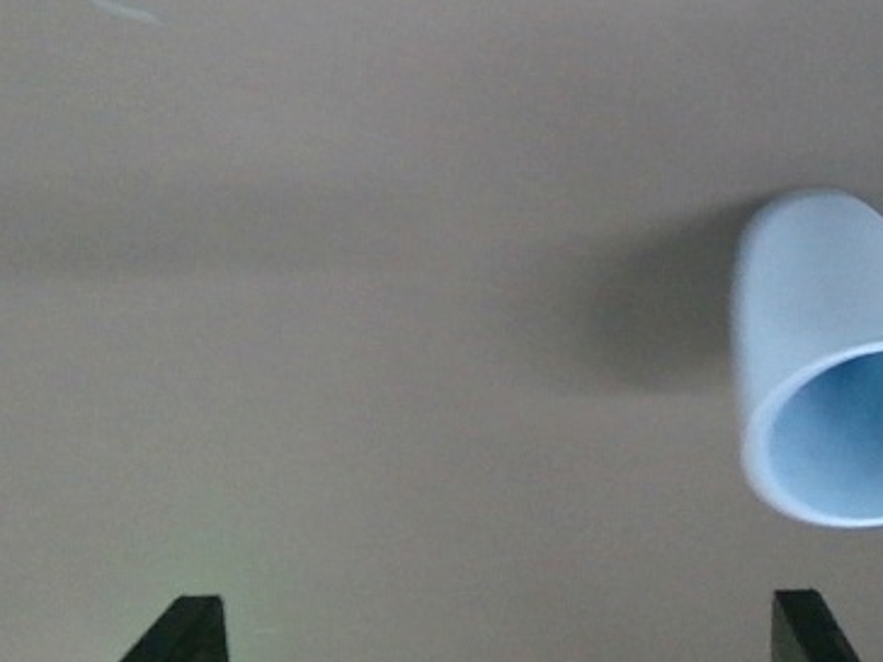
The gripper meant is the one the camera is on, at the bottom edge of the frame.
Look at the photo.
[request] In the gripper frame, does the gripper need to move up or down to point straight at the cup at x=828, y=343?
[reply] It's up.
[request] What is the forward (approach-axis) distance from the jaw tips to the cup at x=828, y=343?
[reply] That'd be 10.1 cm.
